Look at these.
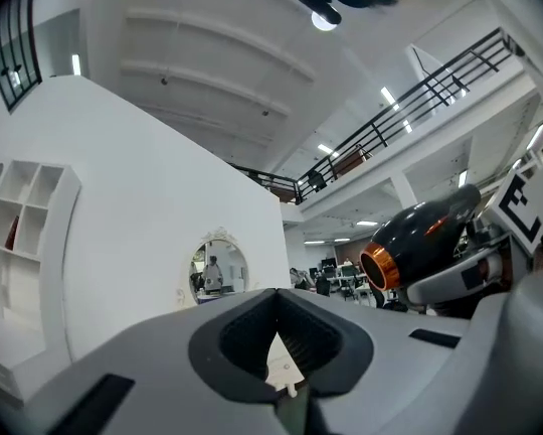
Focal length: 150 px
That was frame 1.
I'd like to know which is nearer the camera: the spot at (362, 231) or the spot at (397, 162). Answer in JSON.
{"value": "spot at (397, 162)"}
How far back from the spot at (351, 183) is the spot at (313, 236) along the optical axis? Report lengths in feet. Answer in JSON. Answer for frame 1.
{"value_ft": 9.4}
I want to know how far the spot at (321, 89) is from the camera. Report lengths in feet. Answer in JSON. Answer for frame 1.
{"value_ft": 11.5}
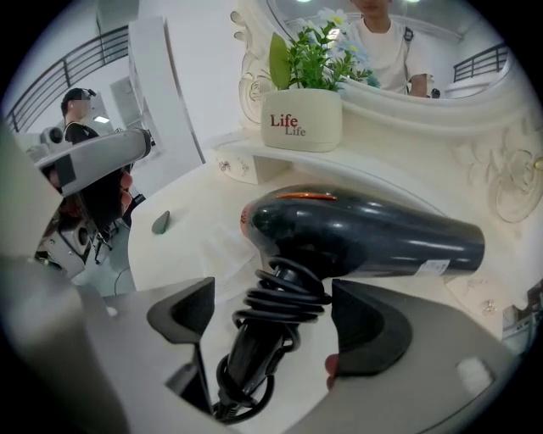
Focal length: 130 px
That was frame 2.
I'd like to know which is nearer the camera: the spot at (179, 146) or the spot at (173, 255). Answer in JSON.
{"value": "spot at (173, 255)"}
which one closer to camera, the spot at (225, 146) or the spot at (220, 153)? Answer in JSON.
{"value": "spot at (225, 146)"}
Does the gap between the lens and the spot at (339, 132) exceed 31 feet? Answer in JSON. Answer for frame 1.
{"value": false}
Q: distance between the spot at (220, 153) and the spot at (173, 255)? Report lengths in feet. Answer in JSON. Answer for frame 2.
{"value_ft": 0.8}
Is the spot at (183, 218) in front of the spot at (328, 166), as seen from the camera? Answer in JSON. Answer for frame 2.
{"value": false}
